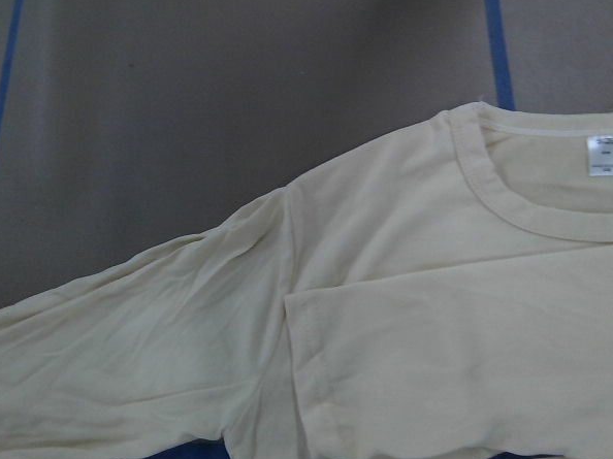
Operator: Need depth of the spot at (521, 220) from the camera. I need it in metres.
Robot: 0.291 metres
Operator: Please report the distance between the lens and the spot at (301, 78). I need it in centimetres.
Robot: 34.7 centimetres
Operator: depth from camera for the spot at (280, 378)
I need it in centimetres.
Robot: 29.3 centimetres
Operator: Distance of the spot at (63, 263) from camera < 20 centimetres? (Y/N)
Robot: N
